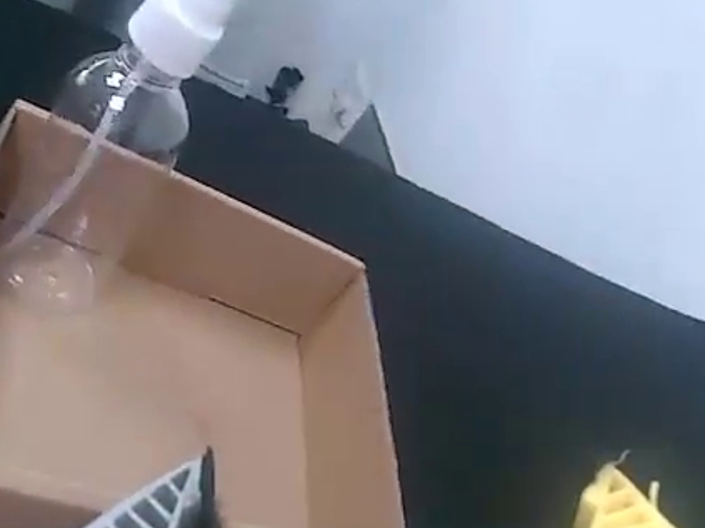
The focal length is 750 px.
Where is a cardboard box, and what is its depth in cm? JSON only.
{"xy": [20, 420], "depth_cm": 26.4}
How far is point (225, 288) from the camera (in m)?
0.347
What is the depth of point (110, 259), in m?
0.285
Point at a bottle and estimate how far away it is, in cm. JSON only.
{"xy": [57, 262], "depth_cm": 28.1}
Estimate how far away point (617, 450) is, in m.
0.463
